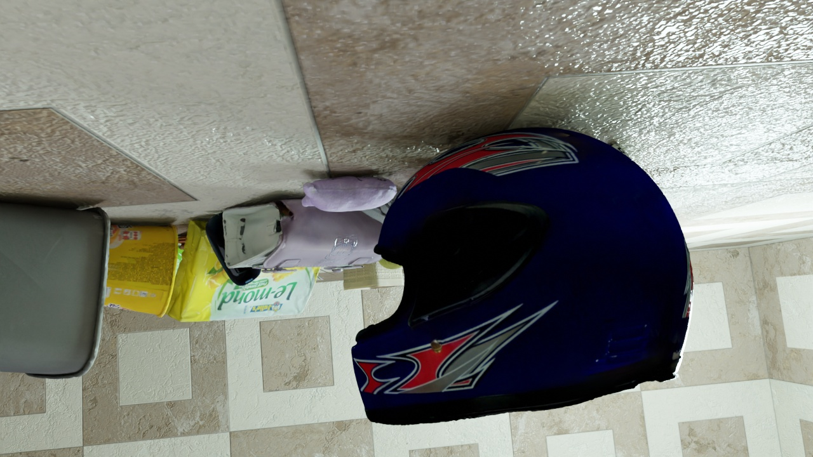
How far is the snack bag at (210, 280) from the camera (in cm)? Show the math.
Opposite edges: (176, 271), (318, 271)
Physical size ≈ 22.3 cm
Size in the image = 318 − 176 = 142 px
Focal length ≈ 580 px
Distance from the camera = focal length × physical size / size in the image = 580 × 22.3 / 142 = 91.1 cm
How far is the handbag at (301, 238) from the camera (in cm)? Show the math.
Opposite edges: (223, 234), (380, 232)
Physical size ≈ 21.5 cm
Size in the image = √((380 − 223)² + (234 − 232)²) = 157 px
Distance from the camera = focal length × physical size / size in the image = 580 × 21.5 / 157 = 79.4 cm
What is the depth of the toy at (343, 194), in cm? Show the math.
Opposite edges: (302, 198), (396, 193)
Physical size ≈ 10.6 cm
Size in the image = √((396 − 302)² + (198 − 193)²) = 94 px
Distance from the camera = focal length × physical size / size in the image = 580 × 10.6 / 94 = 65.4 cm
